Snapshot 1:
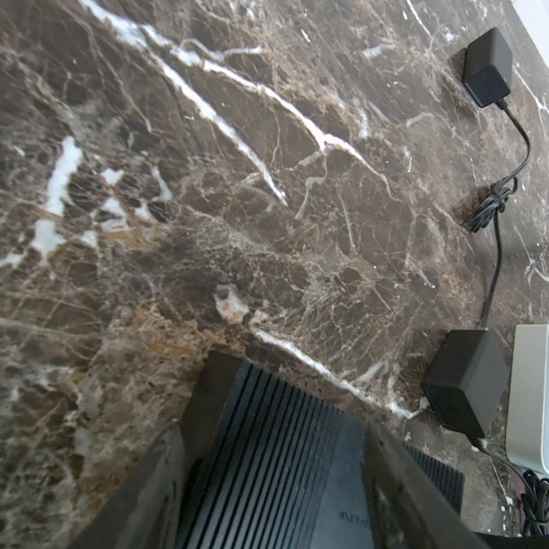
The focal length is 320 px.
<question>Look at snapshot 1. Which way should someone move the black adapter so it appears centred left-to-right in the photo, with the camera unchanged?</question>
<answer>left</answer>
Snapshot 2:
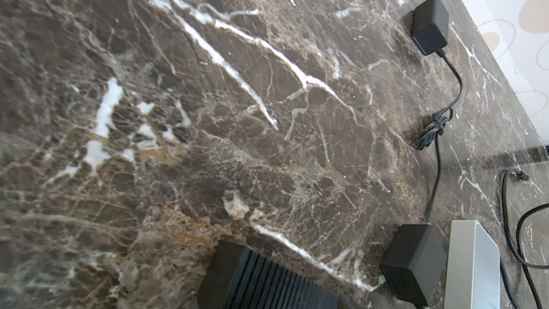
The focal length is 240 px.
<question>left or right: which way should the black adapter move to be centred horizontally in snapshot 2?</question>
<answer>left</answer>
